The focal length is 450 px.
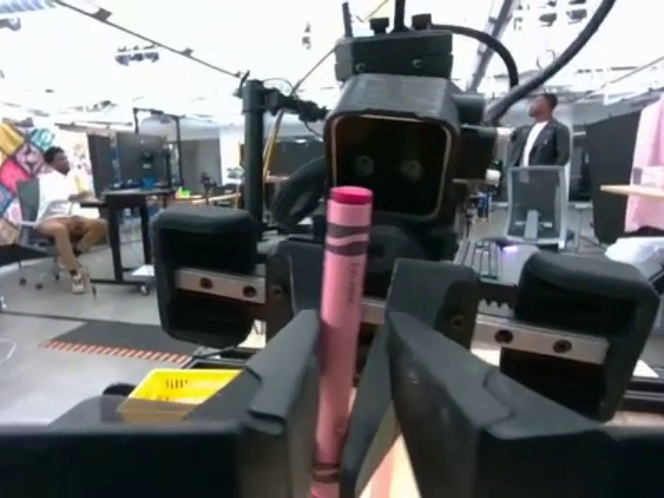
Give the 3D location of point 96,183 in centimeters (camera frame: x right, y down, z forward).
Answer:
(-245.8, -68.3, 455.8)

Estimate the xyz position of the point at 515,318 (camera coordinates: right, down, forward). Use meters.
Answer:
(0.070, 0.027, 0.175)

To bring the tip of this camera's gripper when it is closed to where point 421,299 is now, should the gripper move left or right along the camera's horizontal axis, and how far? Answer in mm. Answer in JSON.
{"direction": "right", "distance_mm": 24}

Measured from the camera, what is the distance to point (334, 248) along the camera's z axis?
0.10 m

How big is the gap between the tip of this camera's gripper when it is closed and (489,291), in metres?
0.08

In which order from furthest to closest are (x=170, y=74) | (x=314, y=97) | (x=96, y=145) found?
(x=170, y=74), (x=96, y=145), (x=314, y=97)

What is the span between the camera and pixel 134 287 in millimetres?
4368

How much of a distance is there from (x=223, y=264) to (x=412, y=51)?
13.2cm

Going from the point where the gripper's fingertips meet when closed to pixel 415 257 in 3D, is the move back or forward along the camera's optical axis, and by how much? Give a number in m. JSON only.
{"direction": "forward", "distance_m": 0.072}

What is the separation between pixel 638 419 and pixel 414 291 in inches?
23.46

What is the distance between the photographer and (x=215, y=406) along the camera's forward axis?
0.200 feet

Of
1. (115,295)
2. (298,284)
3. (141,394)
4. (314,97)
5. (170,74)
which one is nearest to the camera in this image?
(298,284)

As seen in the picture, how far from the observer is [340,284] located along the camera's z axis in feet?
0.32

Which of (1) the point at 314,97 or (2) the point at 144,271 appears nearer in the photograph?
(1) the point at 314,97

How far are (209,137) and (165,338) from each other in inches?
110.98

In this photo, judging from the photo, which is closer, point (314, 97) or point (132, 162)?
point (314, 97)

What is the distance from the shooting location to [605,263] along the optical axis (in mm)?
161

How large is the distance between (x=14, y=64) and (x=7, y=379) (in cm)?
389.8

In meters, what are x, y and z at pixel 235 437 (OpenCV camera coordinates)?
(-0.007, 0.015, 0.034)

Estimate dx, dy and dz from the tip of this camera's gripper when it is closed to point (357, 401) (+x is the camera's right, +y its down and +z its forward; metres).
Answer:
(0.001, 0.021, 0.010)

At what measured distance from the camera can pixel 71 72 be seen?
16.045 ft

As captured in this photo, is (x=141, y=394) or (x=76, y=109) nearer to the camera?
(x=141, y=394)

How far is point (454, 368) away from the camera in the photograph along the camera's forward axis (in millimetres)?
76

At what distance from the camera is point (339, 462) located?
0.11 metres

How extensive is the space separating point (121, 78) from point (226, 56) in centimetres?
130.5

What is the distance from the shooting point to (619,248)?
3168 millimetres

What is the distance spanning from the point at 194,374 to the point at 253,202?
0.58 m
